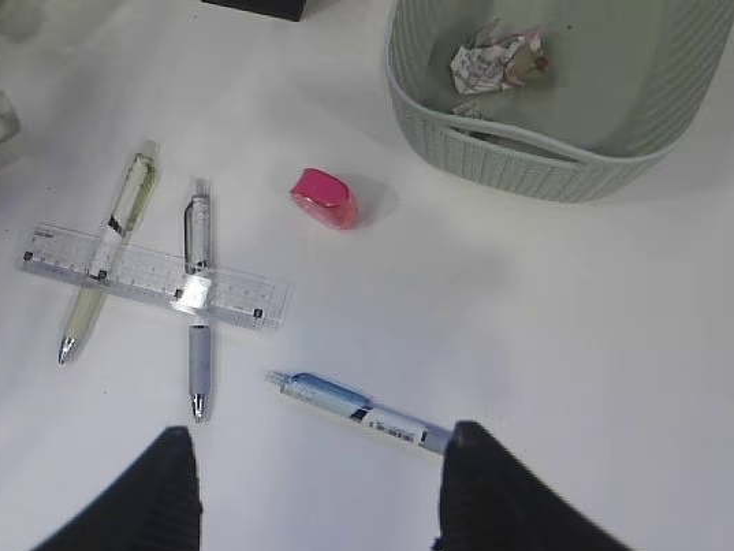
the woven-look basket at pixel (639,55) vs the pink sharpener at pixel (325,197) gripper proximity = The pink sharpener.
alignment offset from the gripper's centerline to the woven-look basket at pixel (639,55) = 200 mm to the right and 41 mm up.
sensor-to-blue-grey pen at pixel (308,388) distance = 378 mm.
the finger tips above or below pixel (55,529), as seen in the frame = Above.
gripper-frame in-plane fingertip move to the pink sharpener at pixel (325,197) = 11 mm to the right and 28 mm down.
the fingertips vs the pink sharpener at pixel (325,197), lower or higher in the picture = Lower.
